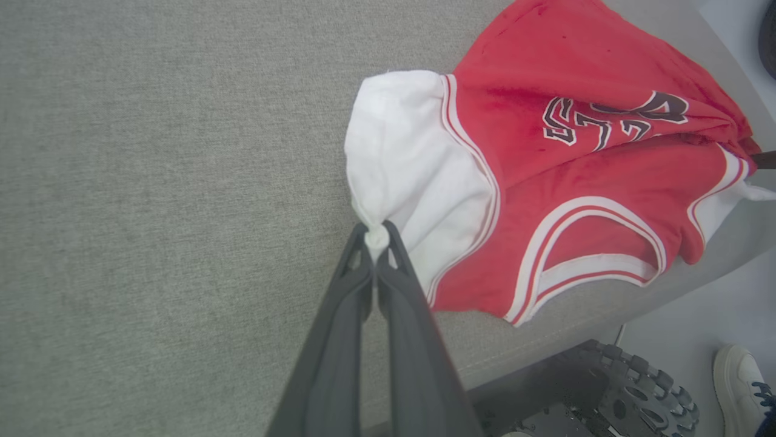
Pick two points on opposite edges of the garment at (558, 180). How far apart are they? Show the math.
Real span ≈ 22.1 cm
Edge pixels: (482, 33), (609, 277)
Span in pixels = √((609 − 482)² + (277 − 33)²) = 275 px
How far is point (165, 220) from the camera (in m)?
0.16
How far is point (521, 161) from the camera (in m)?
0.21
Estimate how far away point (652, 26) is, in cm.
34.4
